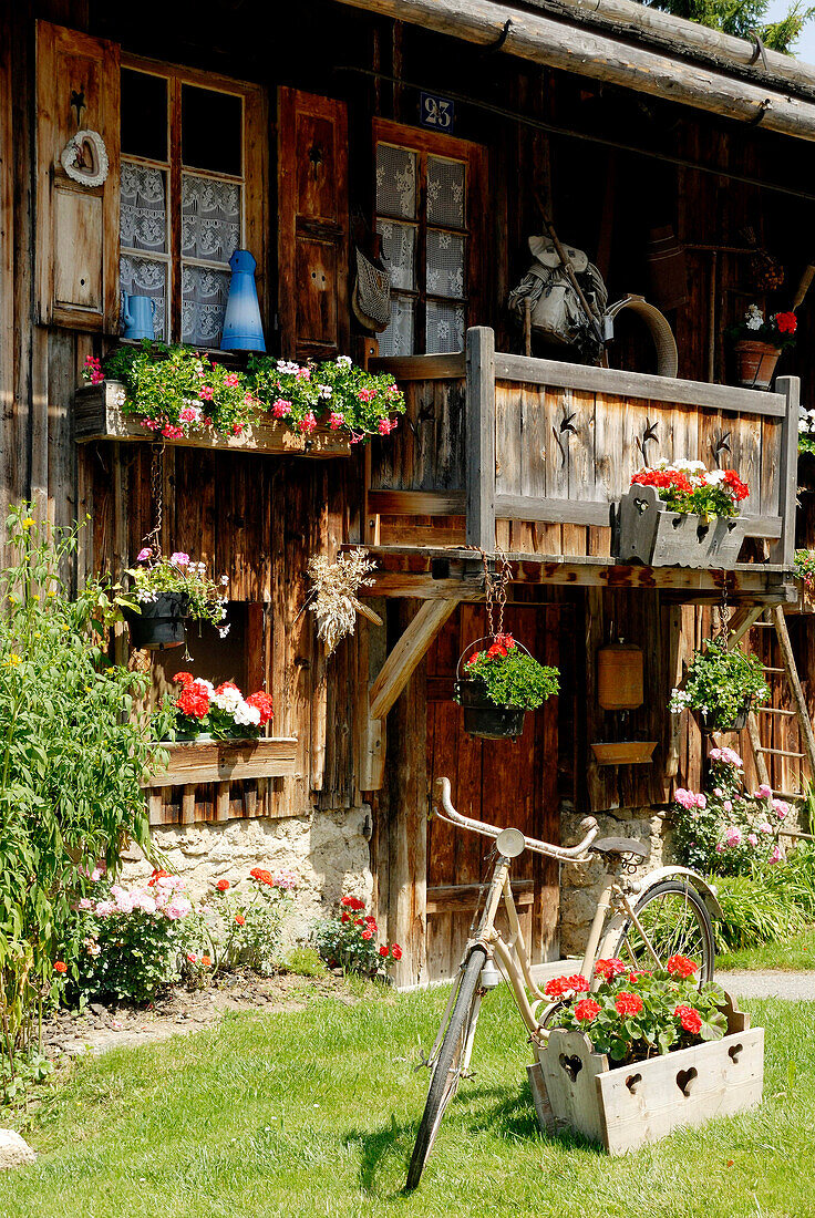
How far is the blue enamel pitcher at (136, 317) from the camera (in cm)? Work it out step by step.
Endpoints: (138, 295), (138, 339)
True size ≈ 23.9 cm
Apparent size = 339 - 295 = 44 px
Focal length ≈ 1270 px
Depth = focal length * true size / apparent size = 1270 * 23.9 / 44 = 689.8 cm
